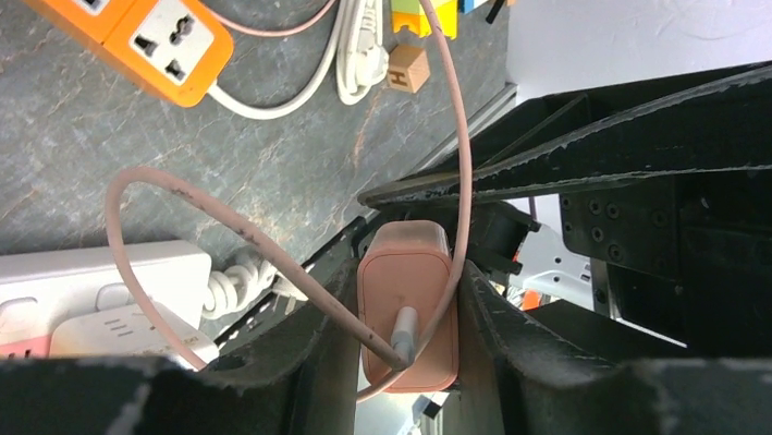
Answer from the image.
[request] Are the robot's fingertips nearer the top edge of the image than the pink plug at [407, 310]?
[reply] Yes.
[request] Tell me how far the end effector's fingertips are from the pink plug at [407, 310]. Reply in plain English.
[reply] Right now, the pink plug at [407, 310] is 24mm from the gripper tips.
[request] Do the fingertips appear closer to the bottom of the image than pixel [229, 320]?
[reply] No.
